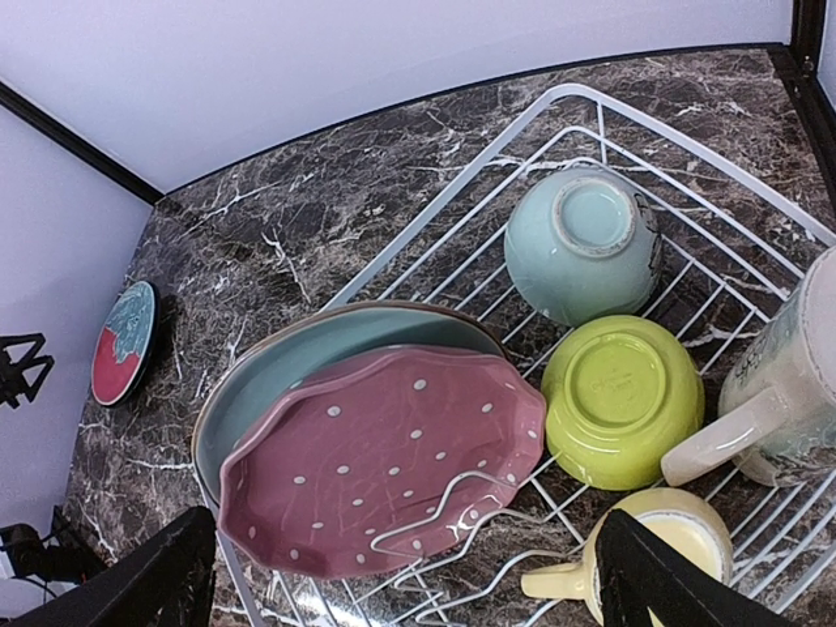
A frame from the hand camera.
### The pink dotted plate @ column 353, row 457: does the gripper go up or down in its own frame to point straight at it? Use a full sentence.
In the tool frame, pointing straight at the pink dotted plate @ column 353, row 457 requires the gripper to move down.

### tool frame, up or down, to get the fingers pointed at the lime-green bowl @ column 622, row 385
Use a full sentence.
To aim directly at the lime-green bowl @ column 622, row 385, the end effector must shift, in its own frame, down.

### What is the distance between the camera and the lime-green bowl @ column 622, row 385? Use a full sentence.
The camera is separated from the lime-green bowl by 227 mm.

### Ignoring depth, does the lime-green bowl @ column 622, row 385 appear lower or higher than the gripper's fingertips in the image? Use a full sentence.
The lime-green bowl @ column 622, row 385 is higher in the image.

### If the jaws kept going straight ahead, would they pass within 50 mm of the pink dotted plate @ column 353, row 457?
No.

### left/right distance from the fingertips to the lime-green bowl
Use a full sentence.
Seen from the wrist camera, the lime-green bowl is offset from the fingertips by 119 mm to the right.

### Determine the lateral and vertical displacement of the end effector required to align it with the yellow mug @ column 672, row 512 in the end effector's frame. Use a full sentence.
Aligning the claw with the yellow mug @ column 672, row 512 in the tool frame takes 104 mm to the right and 45 mm down.

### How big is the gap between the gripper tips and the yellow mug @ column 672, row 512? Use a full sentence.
From the fingertips, the distance to the yellow mug @ column 672, row 512 comes to 118 mm.

